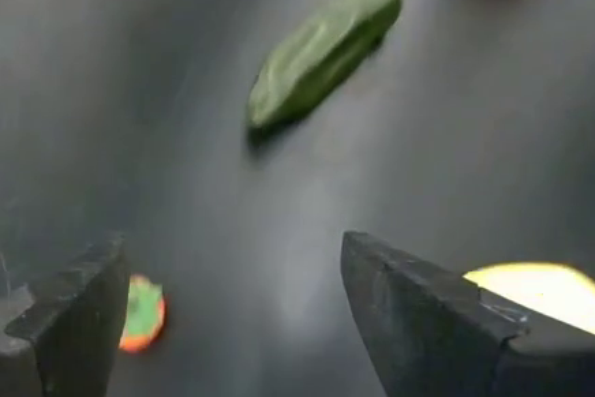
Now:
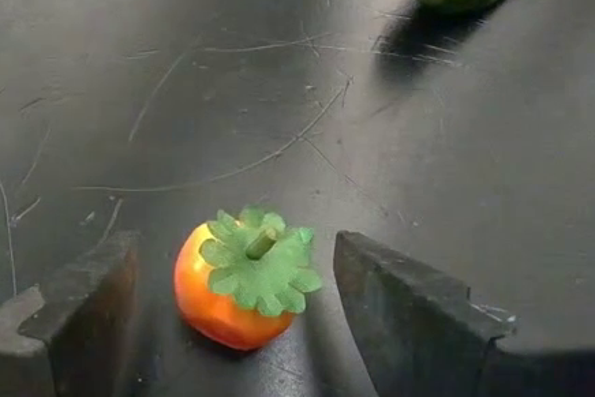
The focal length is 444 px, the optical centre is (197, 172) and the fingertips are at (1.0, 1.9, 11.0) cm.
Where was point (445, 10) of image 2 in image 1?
[269, 125]
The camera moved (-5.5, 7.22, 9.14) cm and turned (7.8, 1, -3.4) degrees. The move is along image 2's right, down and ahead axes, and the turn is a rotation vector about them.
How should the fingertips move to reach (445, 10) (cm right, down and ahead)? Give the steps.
In image 1: (269, 125)
Lens distortion: small
Corrected for the turn = (269, 125) rotated by (-7.8, -1, 3.4) degrees = (262, 190)
Shift in x = 262 − 445 = -183 px
Pixels from centre = 262 − 197 = 65 px
Depth = (focal length × move right − pixels from centre × move ahead) ÷ shift = (444 × (-5.5) − 65 × 9.14) ÷ (-183) = (-2442 − 594.1) ÷ (-183) = -3036.1 ÷ (-183) = 16.6 cm
Right of the camera = (x − centre x) × depth ÷ focal length = (445 − 197) × 16.6 ÷ 444 = 9.3 cm
Down from the camera = (y − centre y) × depth ÷ focal length = (10 − 172) × 16.6 ÷ 444 = -6.1 cm
Offset = (right, down, depth) − fingertips = (9.3, -6.1, 16.6) − (1.0, 1.9, 11.0) = (8.3, -8.0, 5.6) cm
Between the fingers? no
